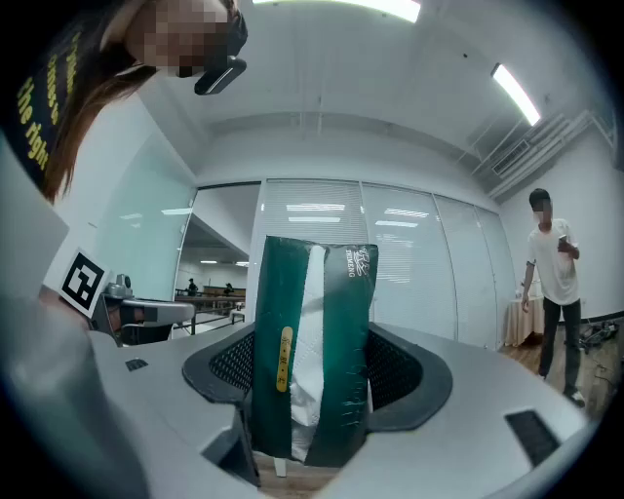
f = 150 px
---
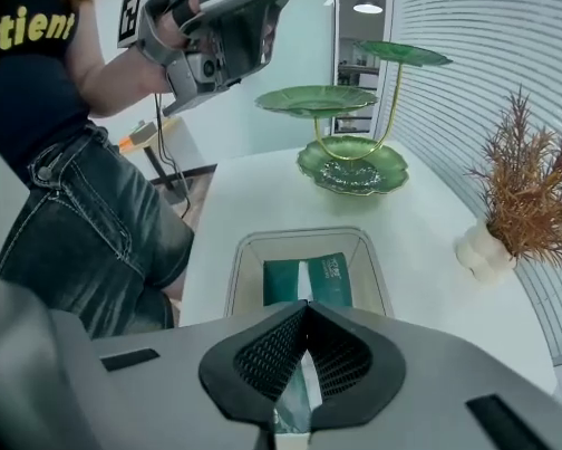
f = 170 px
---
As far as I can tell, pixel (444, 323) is 0.15 m from the camera.
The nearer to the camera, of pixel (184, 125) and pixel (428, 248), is pixel (428, 248).
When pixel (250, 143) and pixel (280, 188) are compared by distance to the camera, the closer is pixel (280, 188).
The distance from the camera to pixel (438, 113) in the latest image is 0.32 m.
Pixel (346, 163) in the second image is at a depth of 0.38 m.
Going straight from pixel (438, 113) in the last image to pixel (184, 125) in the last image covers 1.93 m.
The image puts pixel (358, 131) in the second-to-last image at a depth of 1.98 m.
